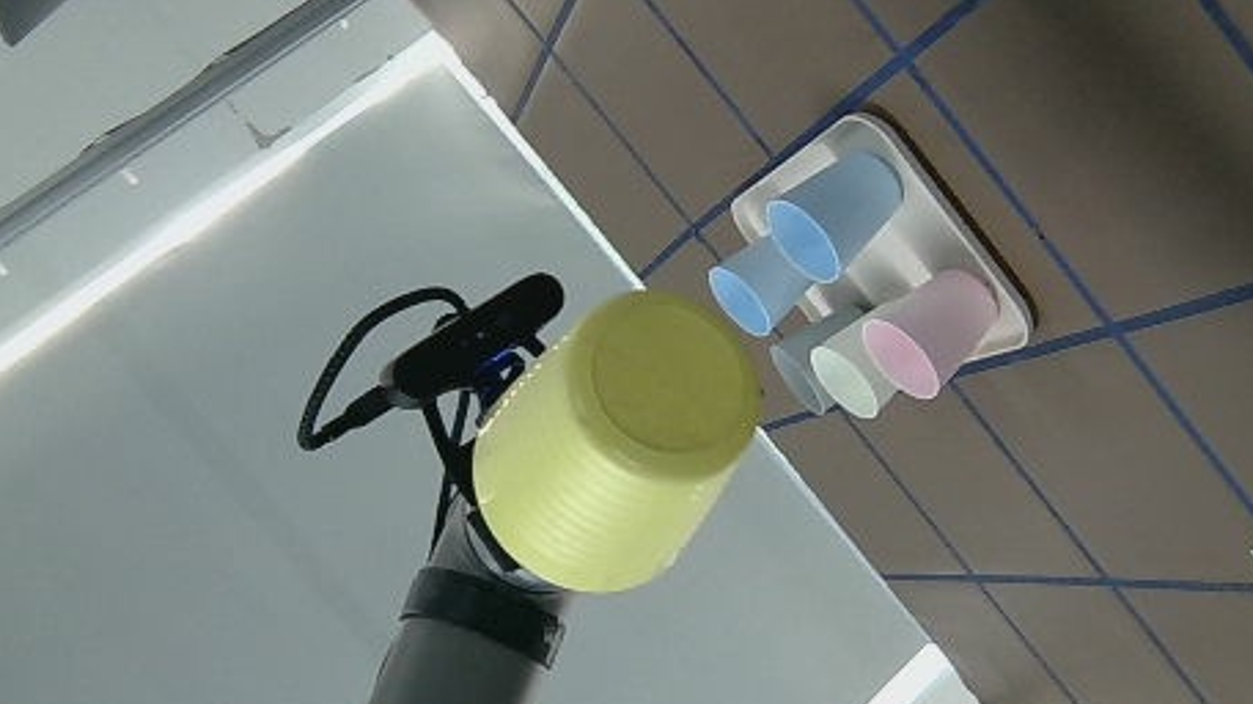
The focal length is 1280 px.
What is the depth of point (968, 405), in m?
1.123
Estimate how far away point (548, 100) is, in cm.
140.4
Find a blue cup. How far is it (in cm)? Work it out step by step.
Pixel: (757, 284)
Endpoints: (729, 256), (783, 315)
Apparent size = √((783 − 729)² + (315 − 256)²) = 80 px
Physical size ≈ 7.0 cm
Distance from the camera = focal length × physical size ÷ apparent size = 1280 × 7.0 ÷ 80 = 112.0 cm
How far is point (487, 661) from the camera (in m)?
0.621
